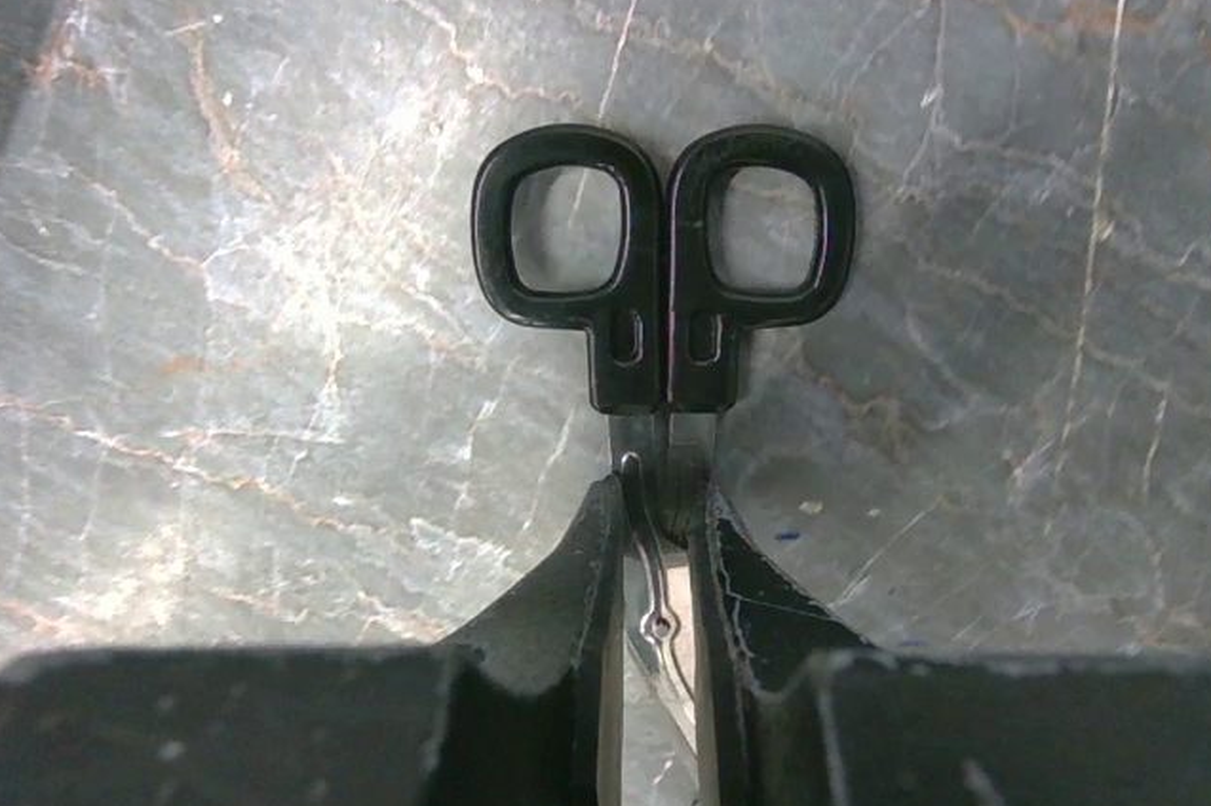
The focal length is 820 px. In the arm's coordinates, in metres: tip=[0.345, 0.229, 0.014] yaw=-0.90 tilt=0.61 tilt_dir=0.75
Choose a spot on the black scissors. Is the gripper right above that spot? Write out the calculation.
Black scissors: pixel (660, 318)
Spot straight below the gripper: (664, 485)
Error right in the image ≈ 0.000 m
Error up in the image ≈ 0.033 m
Image right, in the arm's axes = (cos(yaw), sin(yaw)) = (cos(-0.90), sin(-0.90)) = (0.622, -0.783)
Image up, in the arm's axes = (-sin(yaw), cos(yaw)) = (0.783, 0.622)
Move = error right × image right + error up × image up = 0.000 × (0.622, -0.783) + 0.033 × (0.783, 0.622) = (0.026, 0.021) m
Goal = tip + move = (0.345, 0.229) + (0.026, 0.021) = (0.371, 0.250) m
Distance to move = √(0.026² + 0.021²) = 0.033 m
Lined up (within 0.02 m)? 0.033 ≥ 0.02, so no
